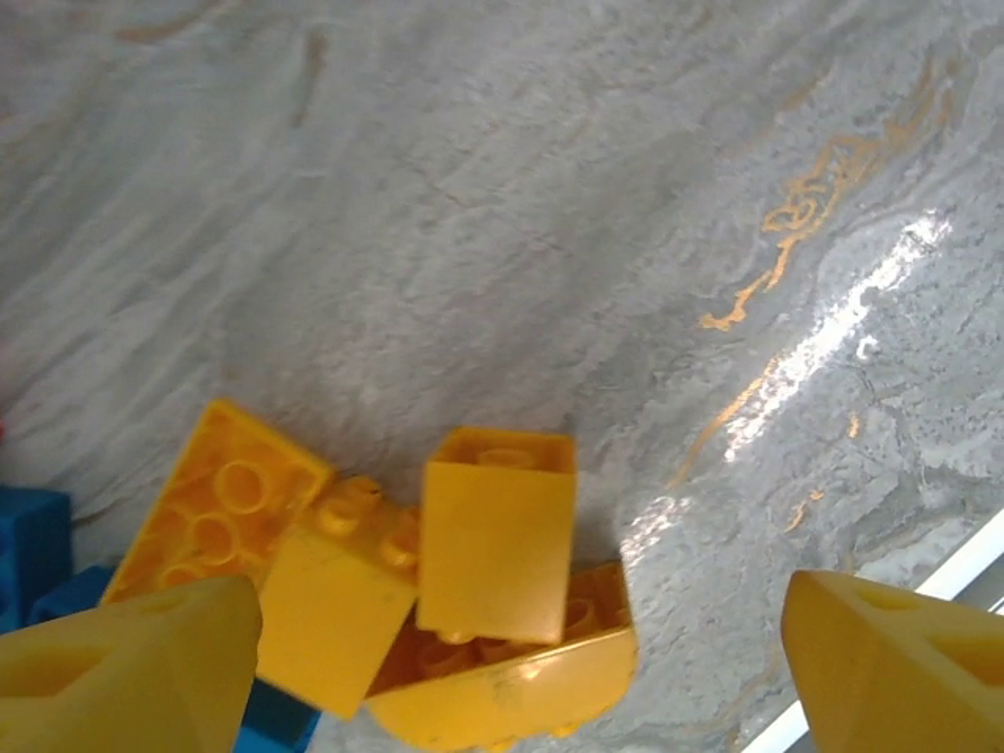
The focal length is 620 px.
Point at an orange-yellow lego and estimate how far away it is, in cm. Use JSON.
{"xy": [499, 487], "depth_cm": 12.8}
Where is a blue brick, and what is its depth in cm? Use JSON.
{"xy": [36, 560], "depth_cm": 16.2}
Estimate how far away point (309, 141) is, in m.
0.150
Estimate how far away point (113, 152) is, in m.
0.155
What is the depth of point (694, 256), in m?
0.146
